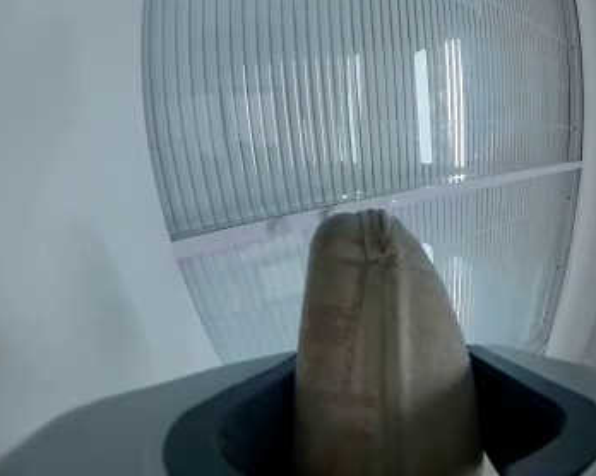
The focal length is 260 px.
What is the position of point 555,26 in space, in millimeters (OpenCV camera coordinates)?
(951, -892, 492)

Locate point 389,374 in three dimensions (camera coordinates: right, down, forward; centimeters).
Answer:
(2.2, 3.7, 6.2)

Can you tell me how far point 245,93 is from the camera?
43.4cm

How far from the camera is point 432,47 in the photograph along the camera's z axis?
0.464 metres

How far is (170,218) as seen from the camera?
465 millimetres

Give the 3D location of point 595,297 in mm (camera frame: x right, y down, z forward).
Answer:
(2309, 553, 1151)

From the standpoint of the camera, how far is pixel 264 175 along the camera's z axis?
0.481m

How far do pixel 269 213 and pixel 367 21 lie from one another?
1.452ft

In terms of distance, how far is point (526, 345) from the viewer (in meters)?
1.012

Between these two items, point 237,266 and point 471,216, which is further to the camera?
point 471,216

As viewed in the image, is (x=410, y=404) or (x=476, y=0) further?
(x=476, y=0)

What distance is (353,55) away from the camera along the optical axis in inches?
17.56

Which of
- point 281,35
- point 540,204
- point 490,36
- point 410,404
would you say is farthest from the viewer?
point 540,204

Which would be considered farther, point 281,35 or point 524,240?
point 524,240

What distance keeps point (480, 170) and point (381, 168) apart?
1.098ft

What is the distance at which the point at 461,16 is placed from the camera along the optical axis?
44.6 centimetres

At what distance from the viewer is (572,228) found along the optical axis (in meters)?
0.776

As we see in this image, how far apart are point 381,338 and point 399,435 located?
0.091 feet

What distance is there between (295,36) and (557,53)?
3.548 feet

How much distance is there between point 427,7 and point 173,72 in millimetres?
569

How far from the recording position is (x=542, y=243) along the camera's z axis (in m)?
0.787

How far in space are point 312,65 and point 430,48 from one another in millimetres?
305

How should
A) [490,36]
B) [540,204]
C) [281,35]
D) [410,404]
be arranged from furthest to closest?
[540,204]
[490,36]
[281,35]
[410,404]
